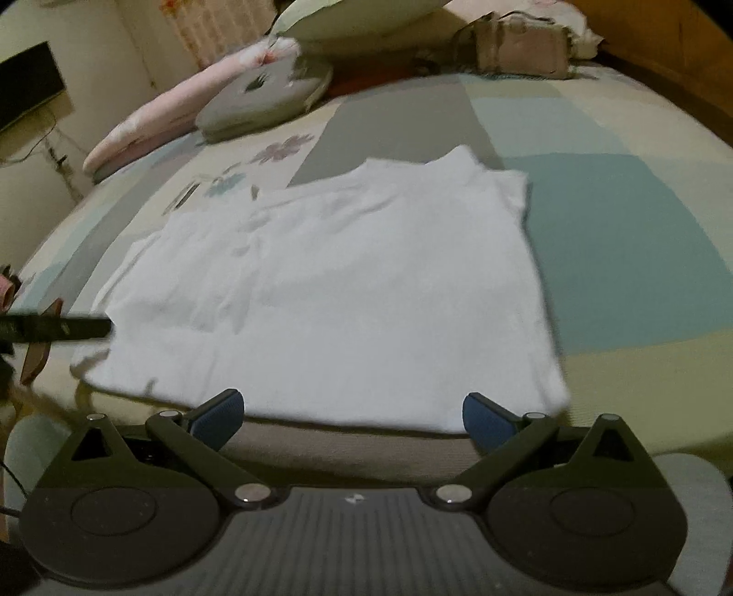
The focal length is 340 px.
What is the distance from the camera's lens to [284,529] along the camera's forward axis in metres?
0.048

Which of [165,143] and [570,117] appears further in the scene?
[165,143]

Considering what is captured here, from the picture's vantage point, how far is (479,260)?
195 millimetres

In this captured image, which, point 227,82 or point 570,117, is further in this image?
point 227,82

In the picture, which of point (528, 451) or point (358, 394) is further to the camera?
point (358, 394)

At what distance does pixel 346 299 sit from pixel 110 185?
1.173 m

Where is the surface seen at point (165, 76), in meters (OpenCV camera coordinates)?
(-1.581, -1.998, 2.000)

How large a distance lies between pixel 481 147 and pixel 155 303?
366mm

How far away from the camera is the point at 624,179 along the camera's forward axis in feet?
0.761

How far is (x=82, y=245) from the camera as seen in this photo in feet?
1.840

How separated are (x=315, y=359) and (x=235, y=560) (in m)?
0.155

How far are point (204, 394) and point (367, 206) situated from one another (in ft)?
0.600

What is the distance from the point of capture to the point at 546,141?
1.001ft

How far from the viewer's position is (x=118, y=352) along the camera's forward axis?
0.256 m

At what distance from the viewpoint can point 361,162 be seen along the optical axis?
0.368 metres

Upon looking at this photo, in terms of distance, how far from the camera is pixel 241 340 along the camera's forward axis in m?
0.219

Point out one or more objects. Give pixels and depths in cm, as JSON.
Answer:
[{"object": "white T-shirt", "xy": [348, 294], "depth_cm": 21.1}]

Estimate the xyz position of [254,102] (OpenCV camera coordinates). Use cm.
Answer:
(-20.8, -44.0, 58.5)
